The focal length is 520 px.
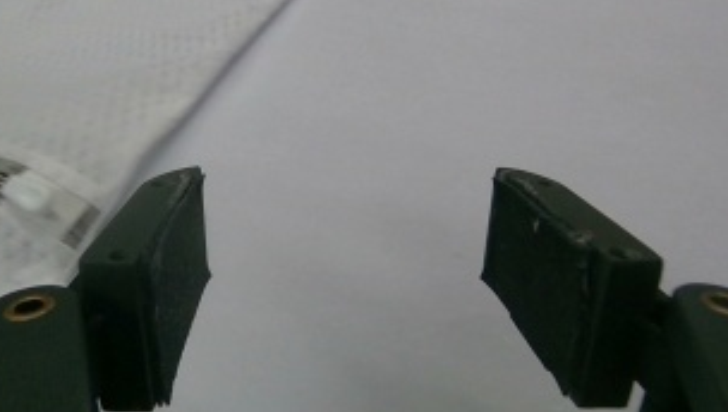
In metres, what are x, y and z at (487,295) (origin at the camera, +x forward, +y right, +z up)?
(0.154, 0.035, -0.026)

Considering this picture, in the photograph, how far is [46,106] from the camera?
0.231 m

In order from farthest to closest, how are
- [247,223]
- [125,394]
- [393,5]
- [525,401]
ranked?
[393,5]
[247,223]
[525,401]
[125,394]

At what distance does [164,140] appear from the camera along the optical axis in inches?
8.28

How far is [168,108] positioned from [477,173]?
0.135 m

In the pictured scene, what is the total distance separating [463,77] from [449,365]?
129 millimetres

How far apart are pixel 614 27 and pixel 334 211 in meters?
0.160

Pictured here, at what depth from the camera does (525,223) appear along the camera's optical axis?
9.1 cm

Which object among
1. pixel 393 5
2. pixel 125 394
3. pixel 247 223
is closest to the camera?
pixel 125 394

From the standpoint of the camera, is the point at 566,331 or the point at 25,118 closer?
the point at 566,331

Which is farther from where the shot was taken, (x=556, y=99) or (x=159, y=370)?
(x=556, y=99)

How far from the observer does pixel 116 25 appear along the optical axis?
0.281m

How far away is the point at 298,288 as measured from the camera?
15.9 centimetres

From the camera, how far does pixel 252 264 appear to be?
16.6cm

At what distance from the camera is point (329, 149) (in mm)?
201

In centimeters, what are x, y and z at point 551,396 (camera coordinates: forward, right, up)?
(13.4, 4.6, -4.7)

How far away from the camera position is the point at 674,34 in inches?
9.18

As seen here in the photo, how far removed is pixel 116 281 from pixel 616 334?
0.068 m

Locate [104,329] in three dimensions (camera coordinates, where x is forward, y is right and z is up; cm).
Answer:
(6.8, -3.5, -1.7)

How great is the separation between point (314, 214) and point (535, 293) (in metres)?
0.101

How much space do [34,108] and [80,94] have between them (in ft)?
0.071

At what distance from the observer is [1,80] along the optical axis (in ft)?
0.820
